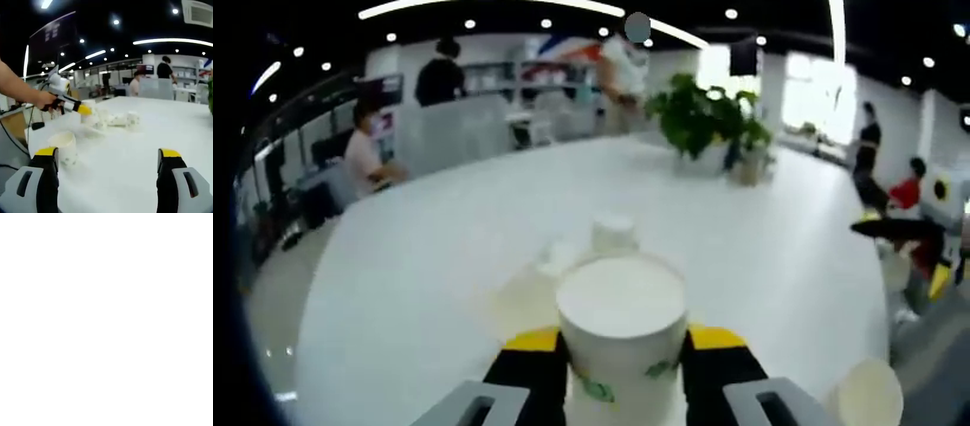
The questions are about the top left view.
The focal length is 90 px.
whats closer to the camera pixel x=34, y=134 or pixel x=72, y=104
pixel x=72, y=104
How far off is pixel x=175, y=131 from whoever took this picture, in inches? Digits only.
13
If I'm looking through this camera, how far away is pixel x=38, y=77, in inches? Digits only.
174
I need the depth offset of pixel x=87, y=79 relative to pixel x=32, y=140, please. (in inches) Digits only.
197
